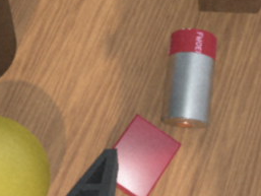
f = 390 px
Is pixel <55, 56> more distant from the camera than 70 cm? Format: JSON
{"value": false}

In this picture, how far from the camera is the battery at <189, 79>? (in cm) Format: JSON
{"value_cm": 24.4}

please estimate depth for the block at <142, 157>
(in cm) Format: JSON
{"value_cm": 21.8}

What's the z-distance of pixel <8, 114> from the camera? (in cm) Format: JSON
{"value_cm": 26.4}

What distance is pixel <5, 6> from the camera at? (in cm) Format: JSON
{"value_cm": 20.9}

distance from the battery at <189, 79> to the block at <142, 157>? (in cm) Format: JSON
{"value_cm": 6.1}

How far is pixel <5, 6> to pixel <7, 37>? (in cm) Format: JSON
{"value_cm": 2.8}

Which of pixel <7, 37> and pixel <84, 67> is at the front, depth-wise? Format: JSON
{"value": "pixel <7, 37>"}

